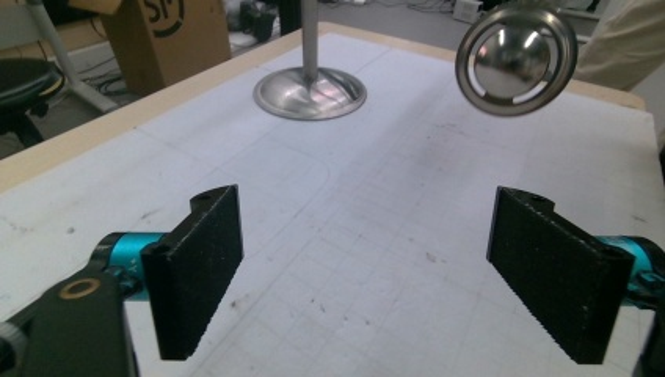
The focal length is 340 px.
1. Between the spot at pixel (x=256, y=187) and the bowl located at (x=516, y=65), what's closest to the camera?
The bowl located at (x=516, y=65)
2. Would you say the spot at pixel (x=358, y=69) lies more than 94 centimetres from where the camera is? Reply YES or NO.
NO
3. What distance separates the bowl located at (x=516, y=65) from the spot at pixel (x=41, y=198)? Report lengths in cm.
40.1 centimetres
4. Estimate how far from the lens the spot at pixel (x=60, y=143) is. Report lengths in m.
0.363 metres
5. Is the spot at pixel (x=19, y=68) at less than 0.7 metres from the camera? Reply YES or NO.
NO
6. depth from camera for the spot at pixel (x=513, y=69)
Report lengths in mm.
238 millimetres
